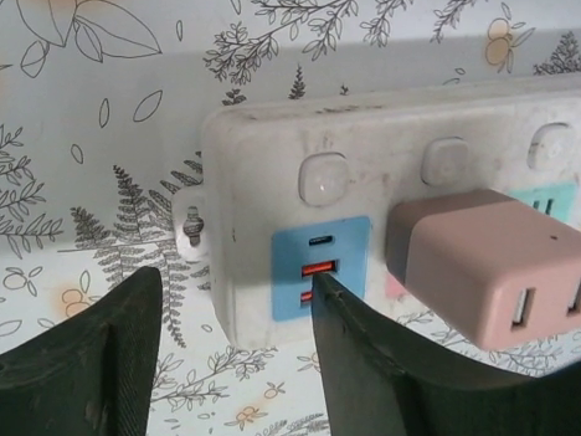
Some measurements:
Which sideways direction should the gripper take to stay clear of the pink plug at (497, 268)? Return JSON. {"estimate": "left"}
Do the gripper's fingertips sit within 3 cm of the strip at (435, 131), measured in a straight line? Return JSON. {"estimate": false}
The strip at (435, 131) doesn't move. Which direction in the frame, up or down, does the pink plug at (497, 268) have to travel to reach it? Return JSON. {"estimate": "up"}
